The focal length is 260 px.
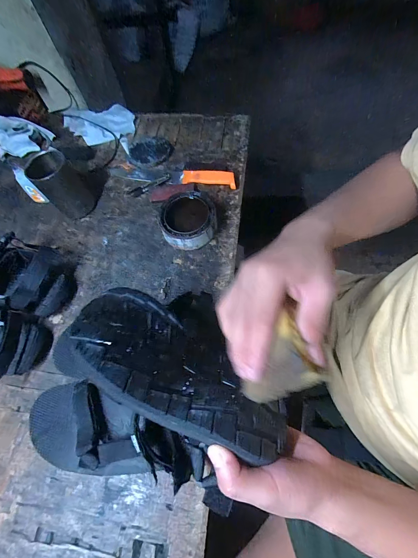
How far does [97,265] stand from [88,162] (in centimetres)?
25.7

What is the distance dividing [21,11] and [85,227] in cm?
38.6

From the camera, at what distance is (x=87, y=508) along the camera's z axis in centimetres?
35.2

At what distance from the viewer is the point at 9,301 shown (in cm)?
40.4

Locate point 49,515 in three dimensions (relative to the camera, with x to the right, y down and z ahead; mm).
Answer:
(-213, 316, 352)

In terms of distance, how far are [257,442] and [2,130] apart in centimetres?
75.7

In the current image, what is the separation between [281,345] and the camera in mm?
210

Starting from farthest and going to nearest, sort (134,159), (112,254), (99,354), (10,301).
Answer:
1. (134,159)
2. (112,254)
3. (10,301)
4. (99,354)

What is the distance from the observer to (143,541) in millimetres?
333

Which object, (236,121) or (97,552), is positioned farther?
(236,121)

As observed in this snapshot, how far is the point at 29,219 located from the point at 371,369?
651mm

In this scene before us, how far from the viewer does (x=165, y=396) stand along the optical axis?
0.243 meters

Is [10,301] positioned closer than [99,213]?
Yes

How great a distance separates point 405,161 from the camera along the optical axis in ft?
1.004

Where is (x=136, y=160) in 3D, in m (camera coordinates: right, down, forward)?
(-0.156, -0.253, 0.563)

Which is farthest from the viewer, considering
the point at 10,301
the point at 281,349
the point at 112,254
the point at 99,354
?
the point at 112,254

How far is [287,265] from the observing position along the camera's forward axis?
223mm

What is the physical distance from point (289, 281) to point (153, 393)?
6.22 inches

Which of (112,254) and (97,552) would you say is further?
(112,254)

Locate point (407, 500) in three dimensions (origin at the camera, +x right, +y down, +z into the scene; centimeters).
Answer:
(18.4, 20.6, 24.5)

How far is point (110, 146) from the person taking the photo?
1.985 ft

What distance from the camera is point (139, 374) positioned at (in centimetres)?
24.8

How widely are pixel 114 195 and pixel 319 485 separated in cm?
56.5
